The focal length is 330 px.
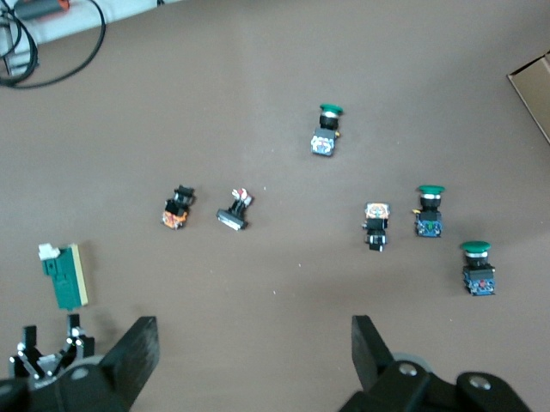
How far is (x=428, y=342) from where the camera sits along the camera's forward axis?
54.0 cm

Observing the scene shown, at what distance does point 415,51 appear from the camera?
20.37 inches

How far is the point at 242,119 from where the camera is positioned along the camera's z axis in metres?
0.579

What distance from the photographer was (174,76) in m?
0.600

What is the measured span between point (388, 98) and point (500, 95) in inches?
6.44

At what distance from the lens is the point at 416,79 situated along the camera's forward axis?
52.0 centimetres

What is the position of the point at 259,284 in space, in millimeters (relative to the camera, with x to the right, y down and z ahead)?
(-32, 137, 592)

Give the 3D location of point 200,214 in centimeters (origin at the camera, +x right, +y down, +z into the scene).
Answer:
(-13.9, 1.2, 60.5)

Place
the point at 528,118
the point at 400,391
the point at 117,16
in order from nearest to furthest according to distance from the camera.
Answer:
the point at 400,391 → the point at 528,118 → the point at 117,16

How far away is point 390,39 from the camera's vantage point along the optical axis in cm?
52.4

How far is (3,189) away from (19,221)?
0.248 ft

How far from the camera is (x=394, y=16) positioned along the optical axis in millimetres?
520

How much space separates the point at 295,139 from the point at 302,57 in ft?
0.445

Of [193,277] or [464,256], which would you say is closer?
[464,256]

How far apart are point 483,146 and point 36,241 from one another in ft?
2.777

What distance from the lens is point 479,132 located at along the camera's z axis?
50.6cm

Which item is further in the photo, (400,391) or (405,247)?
(405,247)
